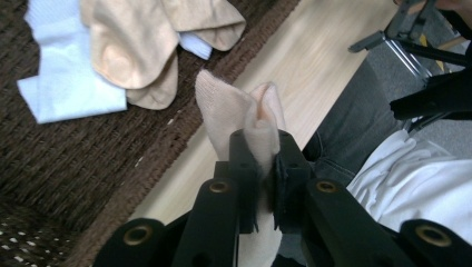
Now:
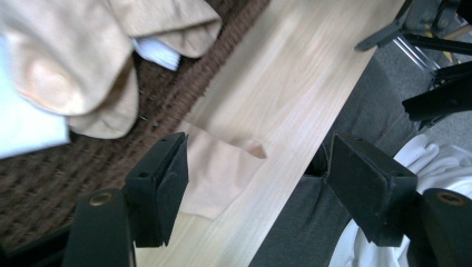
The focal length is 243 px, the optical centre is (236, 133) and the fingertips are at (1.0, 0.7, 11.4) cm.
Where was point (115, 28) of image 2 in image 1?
[167, 24]
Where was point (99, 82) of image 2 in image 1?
[156, 65]
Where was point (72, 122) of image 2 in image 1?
[129, 94]
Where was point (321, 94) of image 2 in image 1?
[320, 87]
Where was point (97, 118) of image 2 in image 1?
[147, 93]
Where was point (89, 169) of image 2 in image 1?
[137, 132]
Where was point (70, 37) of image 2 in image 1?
[140, 30]
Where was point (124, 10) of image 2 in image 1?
[172, 10]
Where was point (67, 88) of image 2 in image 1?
[129, 67]
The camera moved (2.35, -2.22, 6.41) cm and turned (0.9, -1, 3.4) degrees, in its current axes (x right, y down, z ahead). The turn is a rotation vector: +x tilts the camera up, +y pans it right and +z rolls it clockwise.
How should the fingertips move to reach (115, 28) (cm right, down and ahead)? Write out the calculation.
Match in image 1: (167, 24)
Lens distortion: small
Corrected for the turn = (167, 24) rotated by (-0.9, 1, -3.4) degrees = (166, 33)
Parallax in x = 166 - 115 = 51 px
Pixels from centre = 166 - 236 = -70 px
Depth = (focal length · move right - pixels from centre · move ahead) / parallax = (243 · 2.35 - (-70) · 6.41) / 51 = (571.05 - (-448.7)) / 51 = 1019.75 / 51 = 20.0 cm
Right of the camera ≈ -10.1 cm
Down from the camera ≈ -8.8 cm
From the fingertips = (right, down, depth) - fingertips = (-10.1, -8.8, 20.0) - (1.0, 0.7, 11.4) = (-11.1, -9.5, 8.6) cm
Between the fingers? no
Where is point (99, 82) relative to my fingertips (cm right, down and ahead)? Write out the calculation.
Match in image 1: (156, 65)
Lens distortion: small
Corrected for the turn = (156, 65) rotated by (-0.9, 1, -3.4) degrees = (157, 74)
Parallax in x = 157 - 99 = 58 px
Pixels from centre = 157 - 236 = -79 px
Depth = (focal length · move right - pixels from centre · move ahead) / parallax = (243 · 2.35 - (-79) · 6.41) / 58 = (571.05 - (-506.39)) / 58 = 1077.44 / 58 = 18.6 cm
Right of the camera = (x - centre x) · depth / focal length = (99 - 236) · 18.6 / 243 = -10.5 cm
Down from the camera = (y - centre y) · depth / focal length = (82 - 133) · 18.6 / 243 = -3.9 cm
From the fingertips = (right, down, depth) - fingertips = (-10.5, -3.9, 18.6) - (1.0, 0.7, 11.4) = (-11.5, -4.6, 7.2) cm
Between the fingers? no
